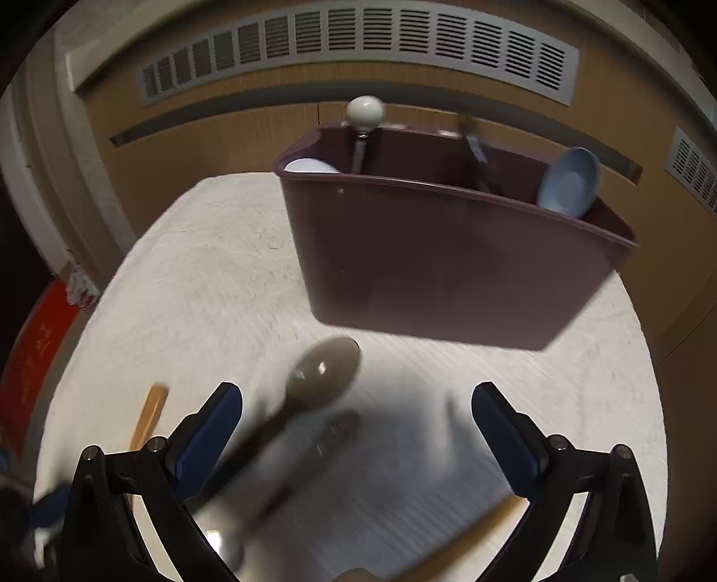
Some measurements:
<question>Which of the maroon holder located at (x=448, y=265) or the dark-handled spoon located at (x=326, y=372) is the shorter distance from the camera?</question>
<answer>The maroon holder</answer>
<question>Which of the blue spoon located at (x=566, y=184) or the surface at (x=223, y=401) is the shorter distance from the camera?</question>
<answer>The surface at (x=223, y=401)</answer>
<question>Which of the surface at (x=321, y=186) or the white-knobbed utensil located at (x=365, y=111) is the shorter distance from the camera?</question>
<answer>The surface at (x=321, y=186)</answer>
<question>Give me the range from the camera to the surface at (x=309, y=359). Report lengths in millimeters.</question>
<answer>About 154mm</answer>
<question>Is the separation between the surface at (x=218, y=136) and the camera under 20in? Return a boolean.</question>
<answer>True</answer>
